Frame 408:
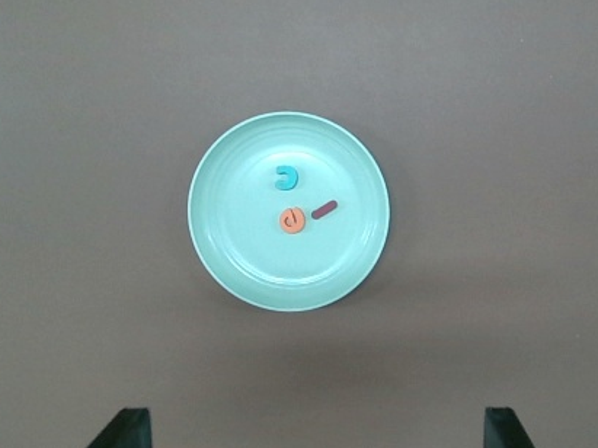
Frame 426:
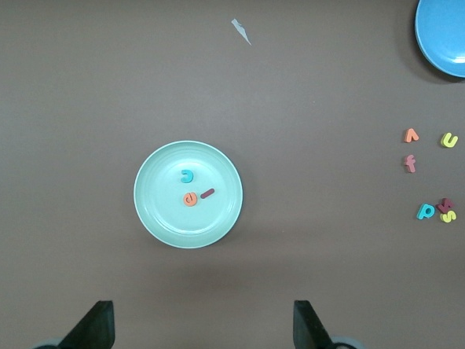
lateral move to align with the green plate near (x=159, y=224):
4.4 inches to the left
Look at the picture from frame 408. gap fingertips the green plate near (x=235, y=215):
16.7 inches
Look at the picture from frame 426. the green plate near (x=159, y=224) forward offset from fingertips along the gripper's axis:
15.9 inches
